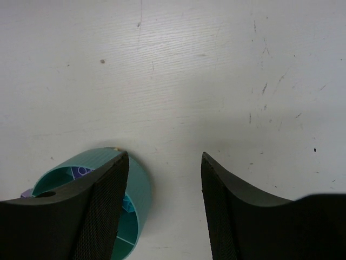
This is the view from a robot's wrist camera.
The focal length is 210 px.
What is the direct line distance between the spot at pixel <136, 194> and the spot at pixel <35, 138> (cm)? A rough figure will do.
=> 22 centimeters
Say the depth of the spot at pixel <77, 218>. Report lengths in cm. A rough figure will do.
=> 7 centimeters
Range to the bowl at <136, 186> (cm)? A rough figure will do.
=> 27 centimeters
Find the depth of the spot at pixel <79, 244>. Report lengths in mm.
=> 74 millimeters
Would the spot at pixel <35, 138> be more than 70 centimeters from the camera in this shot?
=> no
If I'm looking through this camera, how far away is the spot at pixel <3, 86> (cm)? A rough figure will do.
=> 34 centimeters
